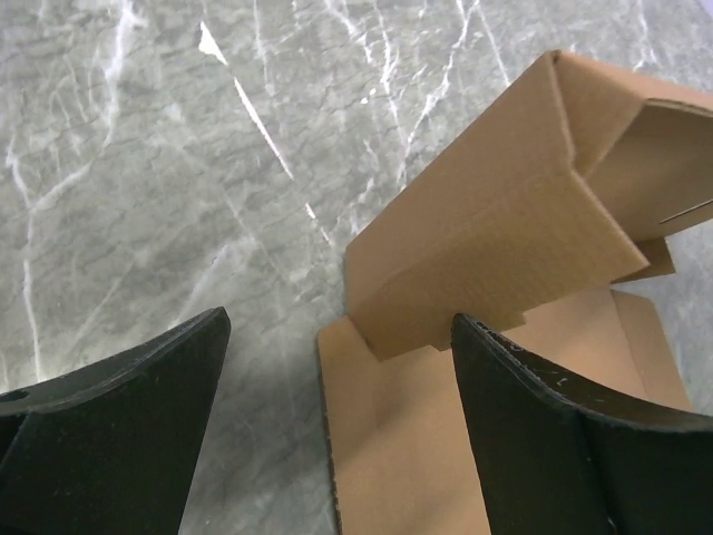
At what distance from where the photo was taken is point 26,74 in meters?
0.19

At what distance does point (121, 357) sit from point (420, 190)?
0.356 ft

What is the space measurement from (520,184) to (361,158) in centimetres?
14.9

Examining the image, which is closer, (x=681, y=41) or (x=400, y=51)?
(x=400, y=51)

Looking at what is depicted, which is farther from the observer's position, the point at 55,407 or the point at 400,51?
the point at 400,51

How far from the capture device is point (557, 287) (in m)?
0.12

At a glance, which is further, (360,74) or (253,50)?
(360,74)

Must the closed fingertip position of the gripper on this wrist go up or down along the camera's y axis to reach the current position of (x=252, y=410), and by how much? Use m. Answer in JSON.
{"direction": "down", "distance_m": 0.042}

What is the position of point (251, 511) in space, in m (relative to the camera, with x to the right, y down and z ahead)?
(-0.042, 0.097, 0.174)

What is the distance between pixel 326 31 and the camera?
10.48 inches

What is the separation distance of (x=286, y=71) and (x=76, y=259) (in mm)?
148

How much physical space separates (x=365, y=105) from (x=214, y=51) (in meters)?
0.09

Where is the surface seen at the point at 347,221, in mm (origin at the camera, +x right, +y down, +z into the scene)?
(-4, -26, 231)

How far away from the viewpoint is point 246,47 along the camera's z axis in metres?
0.24

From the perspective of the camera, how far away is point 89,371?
91 mm

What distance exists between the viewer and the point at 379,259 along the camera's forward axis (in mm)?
178

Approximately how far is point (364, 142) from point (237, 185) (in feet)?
0.27

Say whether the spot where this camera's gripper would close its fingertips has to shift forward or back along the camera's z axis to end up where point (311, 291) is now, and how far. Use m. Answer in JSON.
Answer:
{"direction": "forward", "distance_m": 0.063}

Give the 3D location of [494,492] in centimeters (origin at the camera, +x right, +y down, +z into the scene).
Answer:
(3.3, 5.3, 10.4)

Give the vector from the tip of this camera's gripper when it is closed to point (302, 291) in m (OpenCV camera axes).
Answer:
(-0.019, -0.008, 0.061)

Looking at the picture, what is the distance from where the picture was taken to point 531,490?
0.08m

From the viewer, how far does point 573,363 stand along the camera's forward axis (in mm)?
264

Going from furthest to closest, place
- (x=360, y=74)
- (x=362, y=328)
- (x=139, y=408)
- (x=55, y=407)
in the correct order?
(x=360, y=74) > (x=362, y=328) > (x=139, y=408) > (x=55, y=407)

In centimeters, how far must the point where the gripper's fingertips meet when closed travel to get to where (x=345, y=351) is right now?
6.0

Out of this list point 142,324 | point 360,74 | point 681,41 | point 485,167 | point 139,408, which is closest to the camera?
point 139,408

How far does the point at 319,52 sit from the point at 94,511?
0.827 ft

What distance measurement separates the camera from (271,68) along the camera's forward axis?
0.792 feet
